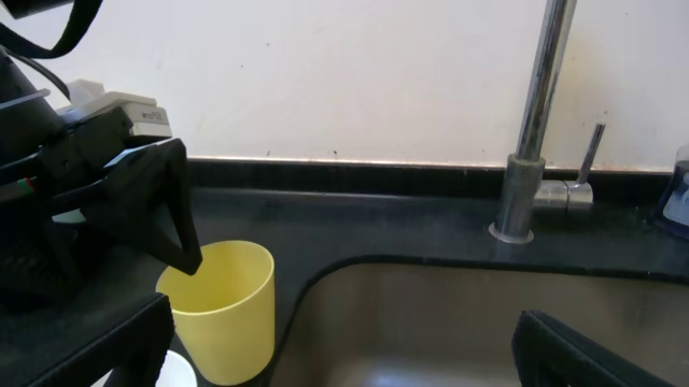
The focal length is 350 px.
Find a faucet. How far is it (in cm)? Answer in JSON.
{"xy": [528, 194], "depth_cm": 38.2}
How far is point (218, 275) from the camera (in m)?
0.278
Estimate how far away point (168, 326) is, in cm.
9.4
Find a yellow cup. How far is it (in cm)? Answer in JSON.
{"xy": [221, 297], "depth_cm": 28.2}
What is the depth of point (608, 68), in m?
0.431
